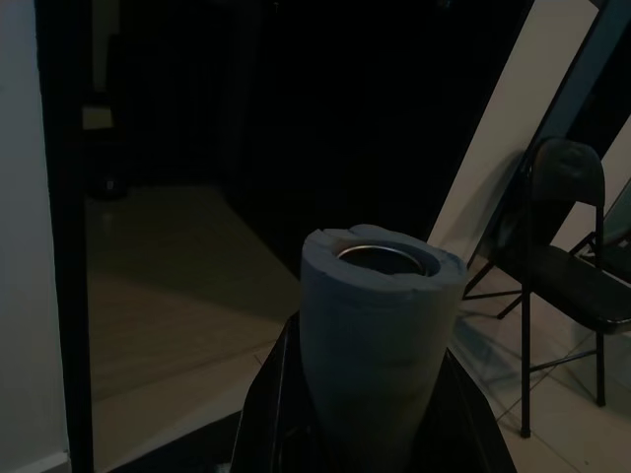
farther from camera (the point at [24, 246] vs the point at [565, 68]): the point at [565, 68]
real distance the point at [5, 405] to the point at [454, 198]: 91 cm
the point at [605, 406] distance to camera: 113 cm
